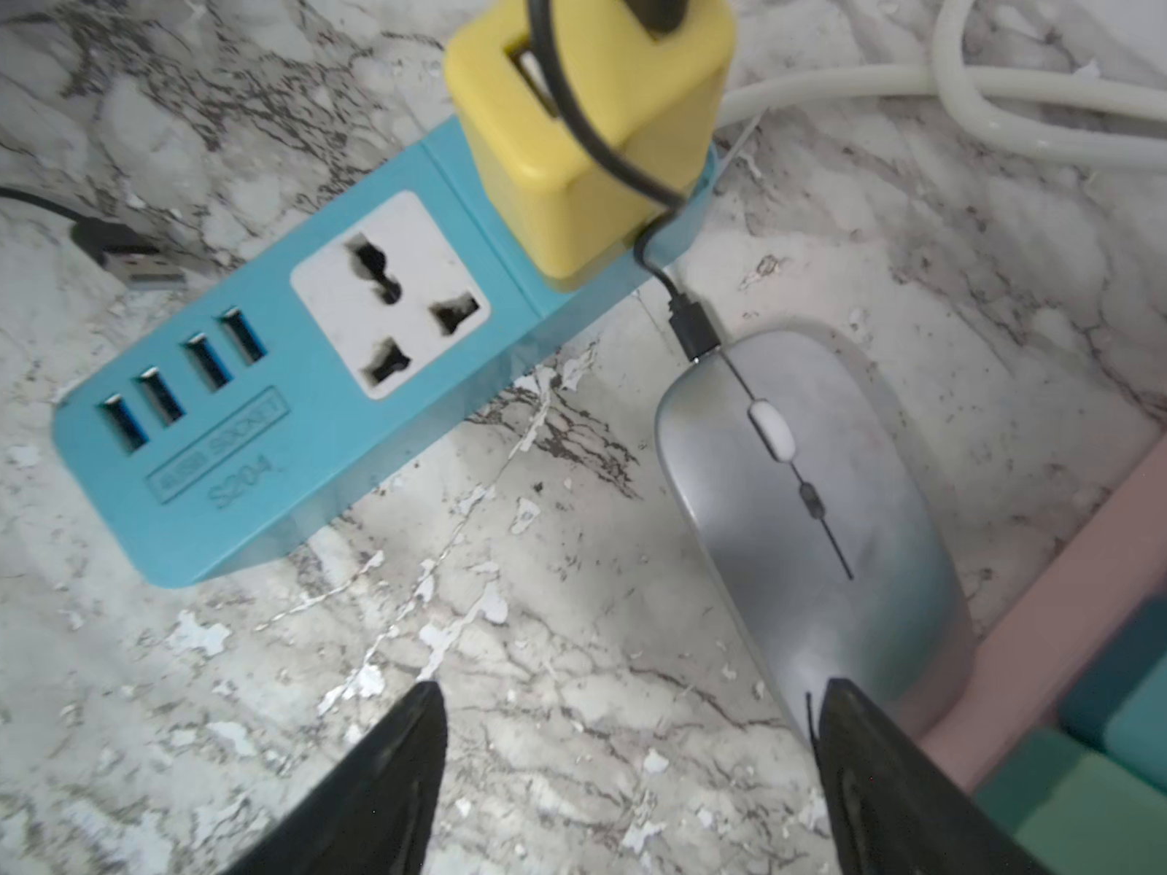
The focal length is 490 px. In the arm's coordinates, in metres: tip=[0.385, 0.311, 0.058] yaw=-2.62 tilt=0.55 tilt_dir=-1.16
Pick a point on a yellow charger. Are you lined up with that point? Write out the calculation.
Yellow charger: pixel (536, 154)
Spot straight below the gripper: (610, 638)
Error right in the image ≈ -0.015 m
Error up in the image ≈ 0.084 m
Image right, in the arm's axes = (cos(yaw), sin(yaw)) = (cos(-2.62), sin(-2.62)) = (-0.867, -0.498)
Image up, in the arm's axes = (-sin(yaw), cos(yaw)) = (0.498, -0.867)
Move = error right × image right + error up × image up = -0.015 × (-0.867, -0.498) + 0.084 × (0.498, -0.867) = (0.055, -0.065) m
Goal = tip + move = (0.385, 0.311) + (0.055, -0.065) = (0.440, 0.246) m
Distance to move = √(0.055² + (-0.065)²) = 0.085 m
Lined up (within 0.02 m)? 0.085 ≥ 0.02, so no
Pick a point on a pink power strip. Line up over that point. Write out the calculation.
Pink power strip: pixel (1127, 530)
Spot straight below the gripper: (610, 638)
Error right in the image ≈ 0.144 m
Error up in the image ≈ 0.030 m
Image right, in the arm's axes = (cos(yaw), sin(yaw)) = (cos(-2.62), sin(-2.62)) = (-0.867, -0.498)
Image up, in the arm's axes = (-sin(yaw), cos(yaw)) = (0.498, -0.867)
Move = error right × image right + error up × image up = 0.144 × (-0.867, -0.498) + 0.030 × (0.498, -0.867) = (-0.110, -0.098) m
Goal = tip + move = (0.385, 0.311) + (-0.110, -0.098) = (0.275, 0.213) m
Distance to move = √((-0.110)² + (-0.098)²) = 0.147 m
Already lined up (within 0.02 m)? 0.147 ≥ 0.02, so no
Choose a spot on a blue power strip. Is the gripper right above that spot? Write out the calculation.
Blue power strip: pixel (256, 425)
Spot straight below the gripper: (610, 638)
Error right in the image ≈ -0.082 m
Error up in the image ≈ 0.053 m
Image right, in the arm's axes = (cos(yaw), sin(yaw)) = (cos(-2.62), sin(-2.62)) = (-0.867, -0.498)
Image up, in the arm's axes = (-sin(yaw), cos(yaw)) = (0.498, -0.867)
Move = error right × image right + error up × image up = -0.082 × (-0.867, -0.498) + 0.053 × (0.498, -0.867) = (0.097, -0.005) m
Goal = tip + move = (0.385, 0.311) + (0.097, -0.005) = (0.482, 0.306) m
Distance to move = √(0.097² + (-0.005)²) = 0.097 m
Lined up (within 0.02 m)? 0.097 ≥ 0.02, so no
